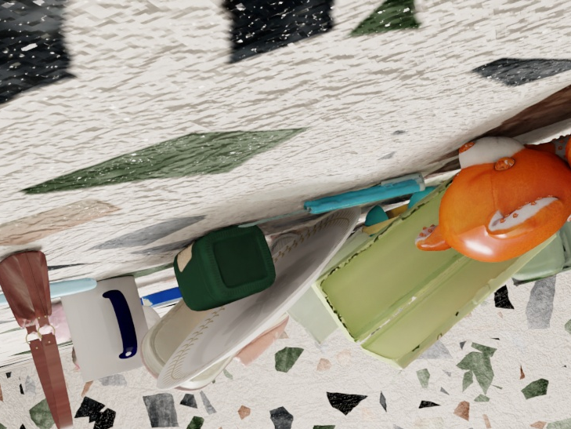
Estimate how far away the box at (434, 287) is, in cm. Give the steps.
Edge pixels: (398, 366), (547, 239)
Real size parallel to the image plane ≈ 17.1 cm
Size in pixels = √((547 - 398)² + (366 - 239)²) = 196 px
Focal length ≈ 720 px
Distance from the camera = focal length · real size / size in pixels = 720 · 17.1 / 196 = 62.8 cm
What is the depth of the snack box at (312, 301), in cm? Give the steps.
Edge pixels: (369, 236), (298, 323)
Real size parallel to the image plane ≈ 11.8 cm
Size in pixels = √((369 - 298)² + (323 - 236)²) = 112 px
Distance from the camera = focal length · real size / size in pixels = 720 · 11.8 / 112 = 75.9 cm
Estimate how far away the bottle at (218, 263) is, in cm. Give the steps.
Edge pixels: (176, 281), (270, 250)
Real size parallel to the image plane ≈ 9.0 cm
Size in pixels = √((270 - 176)² + (281 - 250)²) = 99 px
Distance from the camera = focal length · real size / size in pixels = 720 · 9.0 / 99 = 65.5 cm
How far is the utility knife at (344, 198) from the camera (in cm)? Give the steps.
Edge pixels: (242, 224), (424, 182)
Real size parallel to the image plane ≈ 15.3 cm
Size in pixels = √((424 - 242)² + (224 - 182)²) = 187 px
Distance from the camera = focal length · real size / size in pixels = 720 · 15.3 / 187 = 58.9 cm
